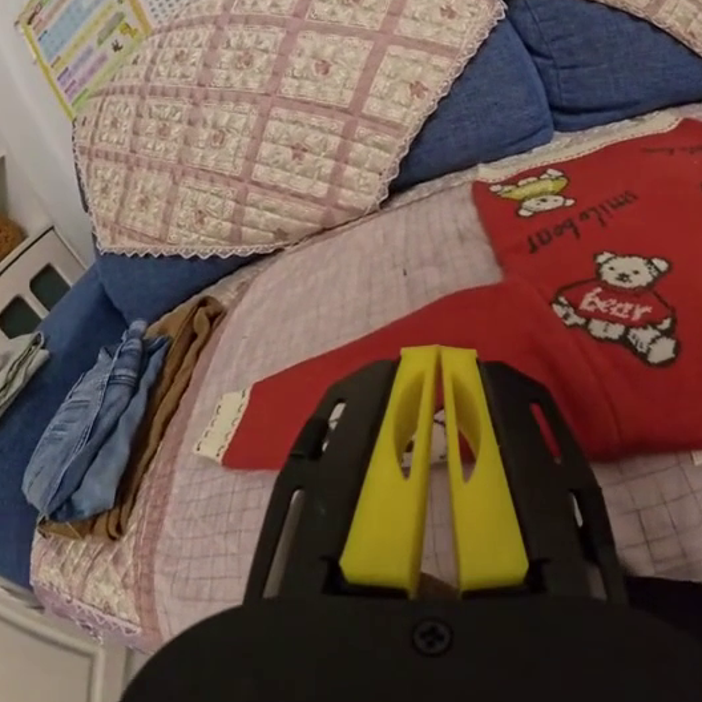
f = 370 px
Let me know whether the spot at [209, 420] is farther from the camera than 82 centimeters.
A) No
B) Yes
A
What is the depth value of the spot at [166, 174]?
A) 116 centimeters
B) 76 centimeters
B
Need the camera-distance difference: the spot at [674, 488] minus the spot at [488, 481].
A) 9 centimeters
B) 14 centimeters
A
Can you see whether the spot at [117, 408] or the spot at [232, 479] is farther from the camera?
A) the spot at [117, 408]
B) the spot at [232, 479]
A
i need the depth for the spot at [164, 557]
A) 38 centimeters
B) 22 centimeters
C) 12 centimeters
A
